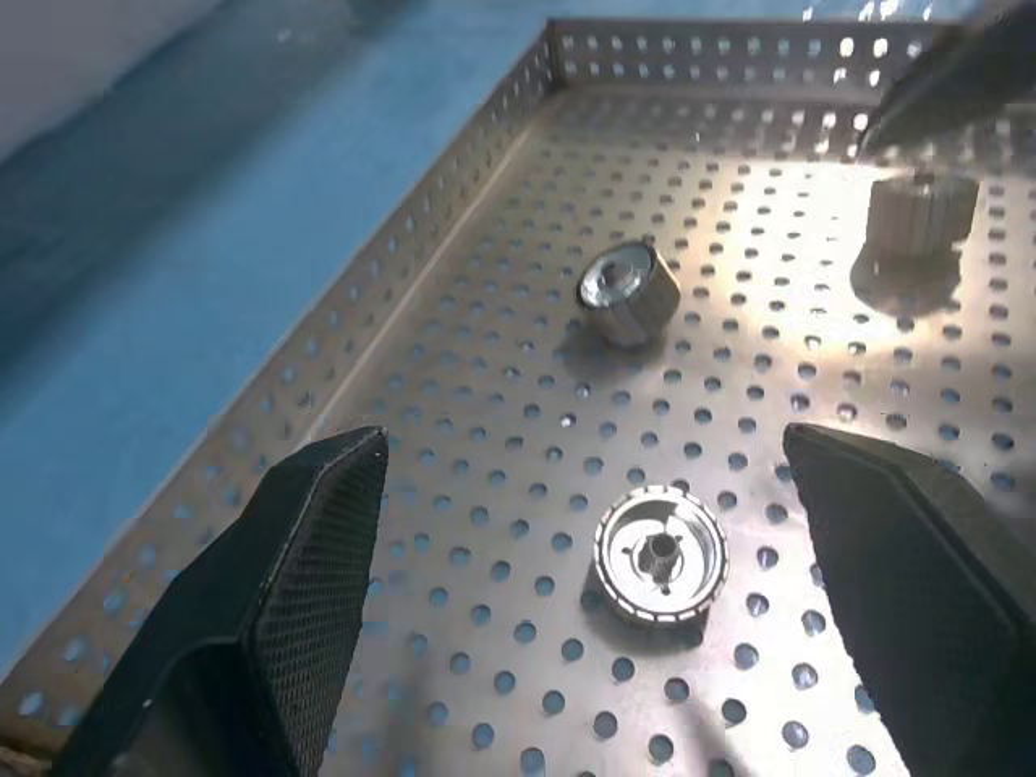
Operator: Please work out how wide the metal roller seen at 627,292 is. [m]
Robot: 0.034 m
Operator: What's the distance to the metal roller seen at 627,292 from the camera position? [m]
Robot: 0.226 m
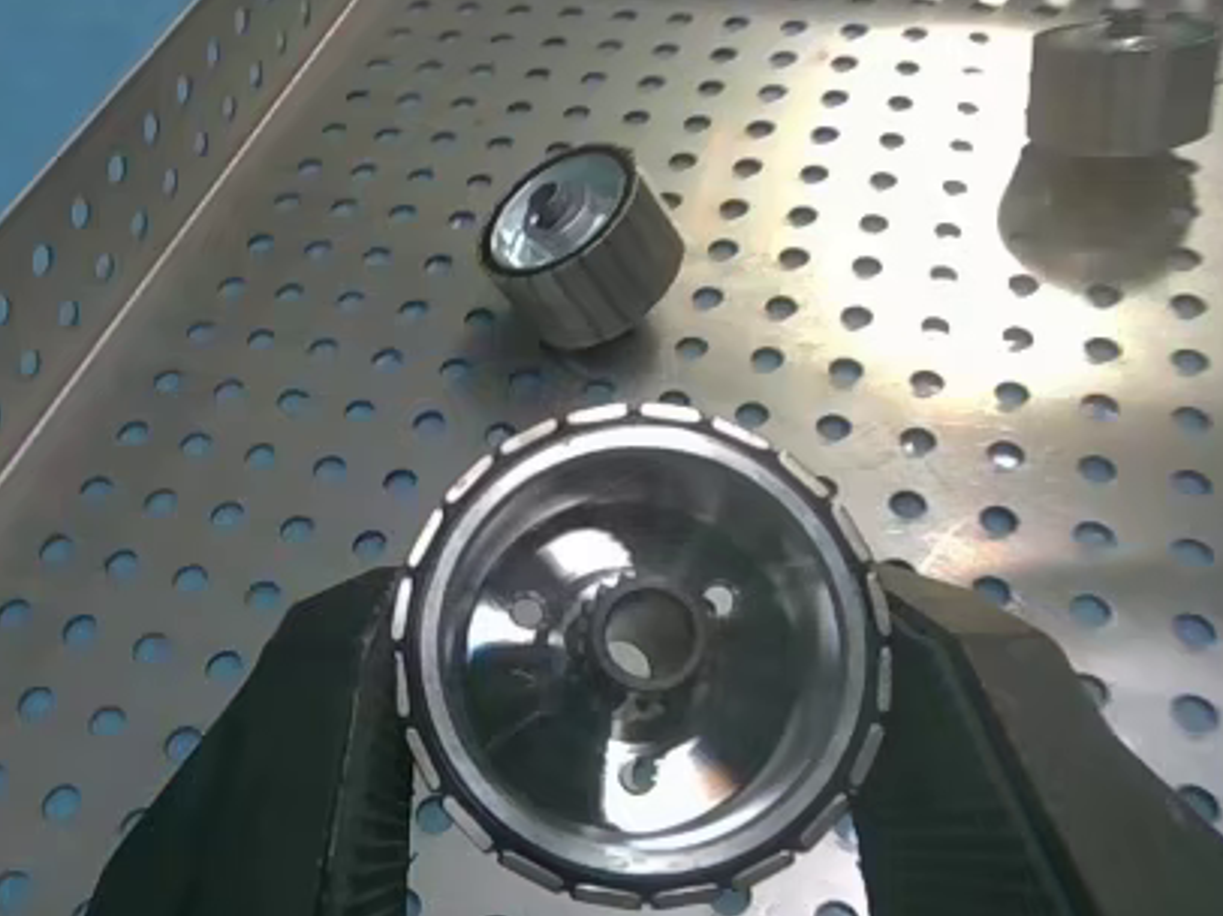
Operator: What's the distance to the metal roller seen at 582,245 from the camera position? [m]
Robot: 0.216 m
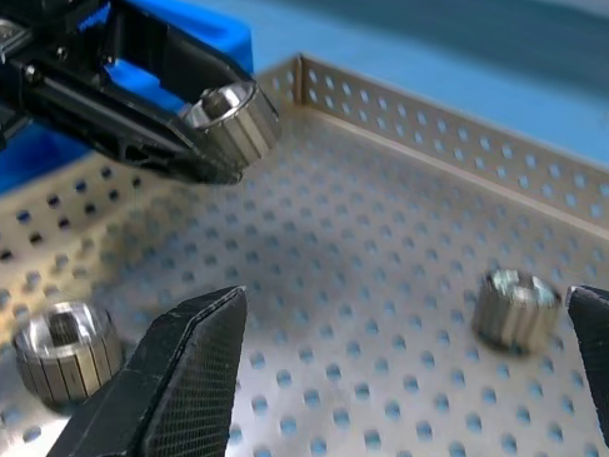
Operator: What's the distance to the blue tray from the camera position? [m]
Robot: 0.223 m
